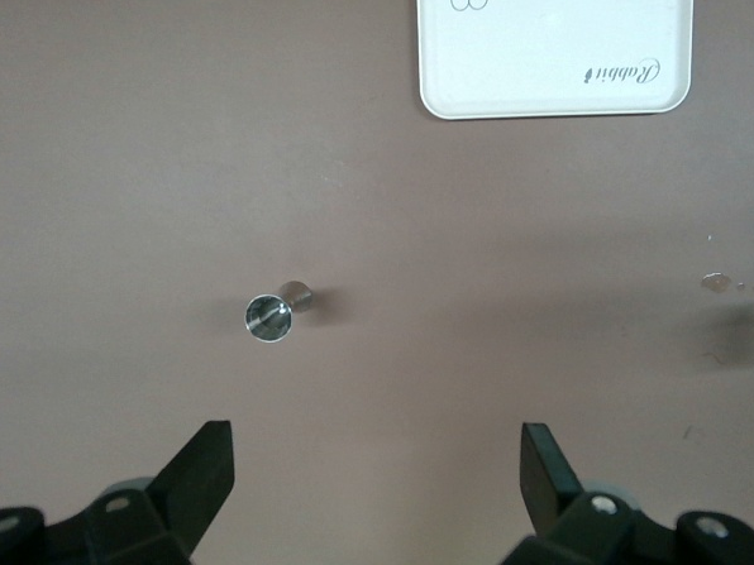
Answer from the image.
### Estimate how far the silver hourglass measuring cup @ (270, 312) sits to the left or right of the gripper tips. A rough figure will do. Use a full sentence.
Measured left/right from the fingertips, the silver hourglass measuring cup @ (270, 312) sits 13 cm to the left.

### How much reach is still needed along the approach axis to get level with the silver hourglass measuring cup @ (270, 312)? A rough figure will do. Use a full sentence.
The forward offset of the silver hourglass measuring cup @ (270, 312) from the gripper's fingertips along the approach axis is 32 cm.

